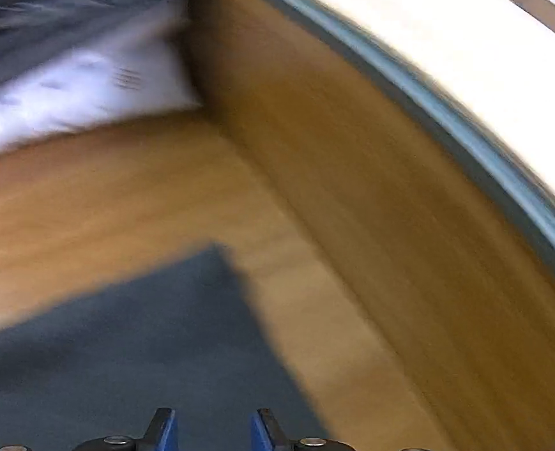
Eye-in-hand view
**farther from camera: pixel (506, 400) or pixel (93, 344)?**
Between pixel (506, 400) and pixel (93, 344), the one lying at greater depth is pixel (93, 344).

**Looking at this photo, is pixel (312, 256) or pixel (260, 366) farther from where the picture was taken?**
Between pixel (260, 366) and pixel (312, 256), the one that lies farther from the camera is pixel (312, 256).

**Quick sanity check: pixel (55, 275) more than 40 cm out from the camera?**
no

**Does pixel (183, 28) appear deeper in the image than pixel (302, 94)?**
yes

**distance pixel (260, 366) and pixel (183, 28)**
As the crow flies, pixel (260, 366) to pixel (183, 28) is 27.5 cm.

**How far apart, point to point, are pixel (93, 344) and pixel (55, 275)?**
The distance of pixel (93, 344) from pixel (55, 275) is about 5.5 cm.

**dist pixel (302, 94) to pixel (506, 400)?**
Measured point to point, pixel (302, 94) and pixel (506, 400) are 19.5 cm apart.

